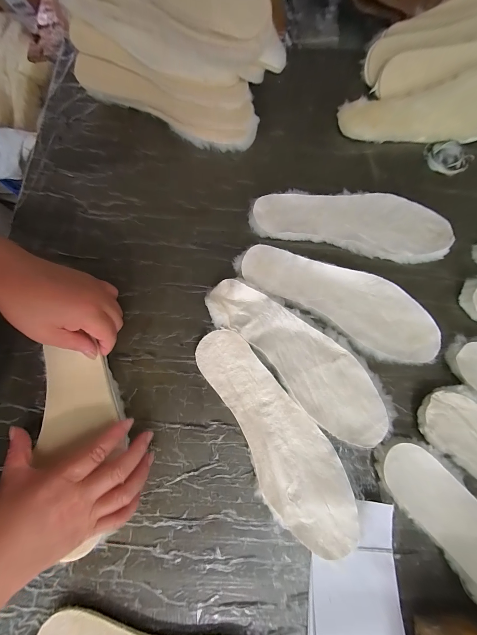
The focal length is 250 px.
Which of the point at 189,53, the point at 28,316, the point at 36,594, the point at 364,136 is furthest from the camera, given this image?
the point at 364,136

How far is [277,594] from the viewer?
10.99 inches

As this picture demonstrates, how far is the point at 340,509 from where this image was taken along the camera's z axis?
274 millimetres

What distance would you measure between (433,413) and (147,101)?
1.926 ft

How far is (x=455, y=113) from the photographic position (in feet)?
1.264

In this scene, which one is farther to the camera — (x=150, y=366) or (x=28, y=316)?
(x=150, y=366)

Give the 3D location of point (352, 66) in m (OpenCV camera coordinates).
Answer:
(0.194, -0.429, 0.432)

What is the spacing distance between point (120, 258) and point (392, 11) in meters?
0.642

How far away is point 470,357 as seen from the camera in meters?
0.321

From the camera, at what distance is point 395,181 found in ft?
1.285

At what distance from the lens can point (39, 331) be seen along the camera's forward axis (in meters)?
0.243

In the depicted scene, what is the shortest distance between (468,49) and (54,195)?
2.106 ft

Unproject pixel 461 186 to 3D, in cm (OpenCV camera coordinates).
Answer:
(34.0, -20.0, 38.6)

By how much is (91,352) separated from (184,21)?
0.403 meters

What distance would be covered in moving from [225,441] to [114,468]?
0.406 feet

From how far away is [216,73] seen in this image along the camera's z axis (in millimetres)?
347

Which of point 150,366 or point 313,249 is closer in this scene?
point 150,366

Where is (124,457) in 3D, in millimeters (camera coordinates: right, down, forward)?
(-114, 140, 254)

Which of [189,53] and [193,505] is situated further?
[189,53]

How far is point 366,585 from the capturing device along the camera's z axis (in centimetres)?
27.5

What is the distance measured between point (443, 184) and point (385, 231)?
5.36 inches

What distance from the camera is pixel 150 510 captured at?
29.3 cm

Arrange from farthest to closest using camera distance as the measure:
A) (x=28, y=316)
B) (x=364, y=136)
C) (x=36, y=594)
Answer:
(x=364, y=136)
(x=36, y=594)
(x=28, y=316)
